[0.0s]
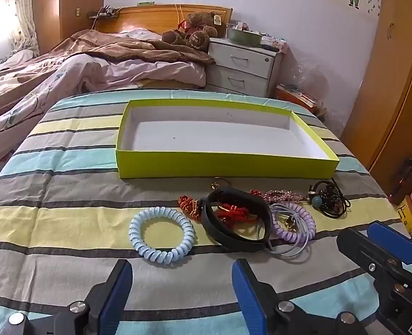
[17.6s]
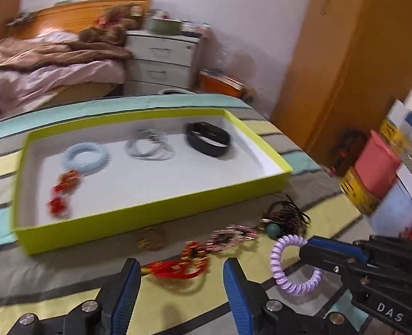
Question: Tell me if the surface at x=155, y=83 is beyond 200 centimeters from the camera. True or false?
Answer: False.

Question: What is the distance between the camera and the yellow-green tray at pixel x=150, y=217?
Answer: 16.9 centimeters.

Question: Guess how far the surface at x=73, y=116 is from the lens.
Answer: 29.4 centimeters.

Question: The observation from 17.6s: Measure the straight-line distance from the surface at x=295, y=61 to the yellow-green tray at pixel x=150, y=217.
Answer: 153.1 centimeters.

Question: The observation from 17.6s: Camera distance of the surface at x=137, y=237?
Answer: 16.6 centimeters.

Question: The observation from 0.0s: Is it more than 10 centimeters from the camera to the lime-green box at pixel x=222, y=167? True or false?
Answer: True.

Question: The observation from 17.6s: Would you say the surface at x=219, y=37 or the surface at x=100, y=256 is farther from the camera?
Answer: The surface at x=219, y=37.

